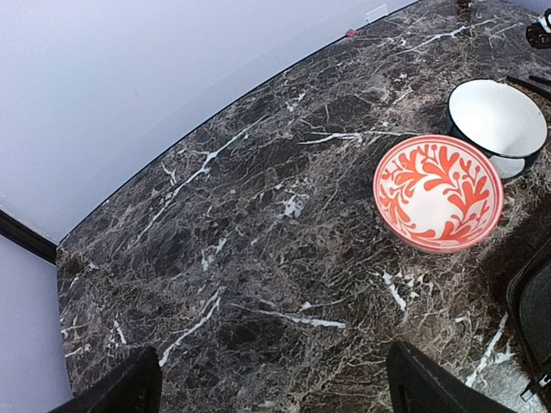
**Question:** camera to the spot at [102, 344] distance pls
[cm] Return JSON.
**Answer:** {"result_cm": 31.8}

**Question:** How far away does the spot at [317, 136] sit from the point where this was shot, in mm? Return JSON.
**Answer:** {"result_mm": 369}

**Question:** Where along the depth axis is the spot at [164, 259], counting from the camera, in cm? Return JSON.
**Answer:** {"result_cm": 35.4}

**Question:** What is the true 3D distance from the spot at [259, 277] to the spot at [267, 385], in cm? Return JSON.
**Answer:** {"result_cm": 10.9}

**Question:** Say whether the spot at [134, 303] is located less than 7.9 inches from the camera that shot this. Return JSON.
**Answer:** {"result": false}

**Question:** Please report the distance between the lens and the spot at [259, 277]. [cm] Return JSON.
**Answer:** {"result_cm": 29.6}

